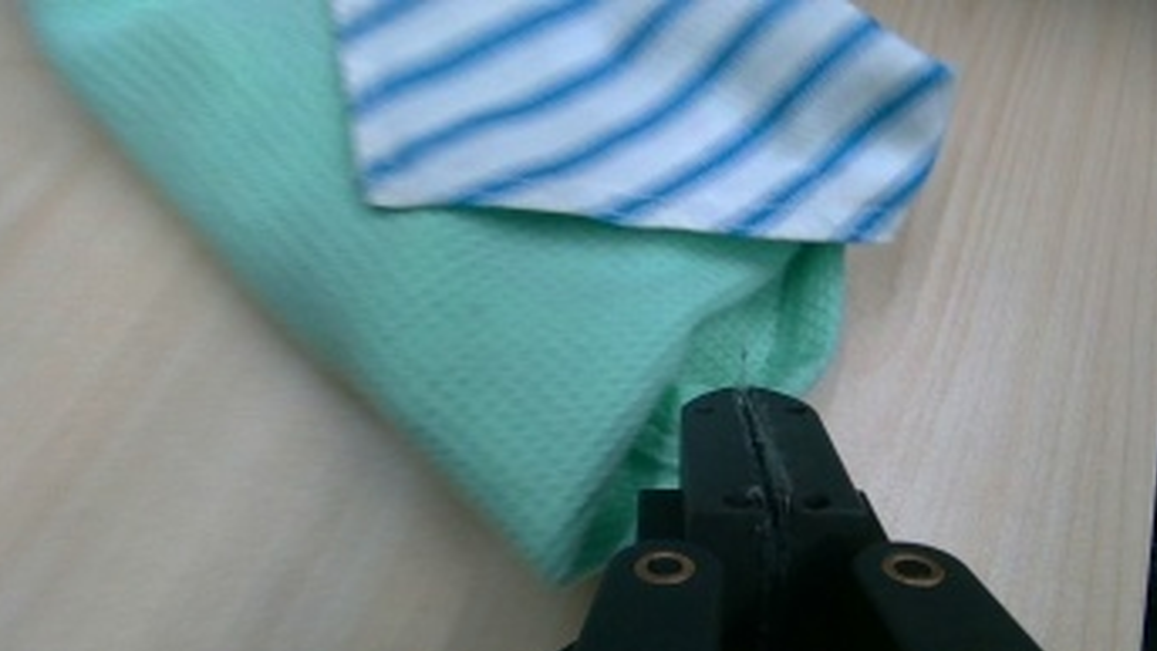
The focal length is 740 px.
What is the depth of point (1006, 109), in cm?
18.8
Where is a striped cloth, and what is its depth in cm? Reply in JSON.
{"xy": [639, 102], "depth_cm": 15.8}
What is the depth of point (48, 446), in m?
0.12
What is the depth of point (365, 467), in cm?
12.8
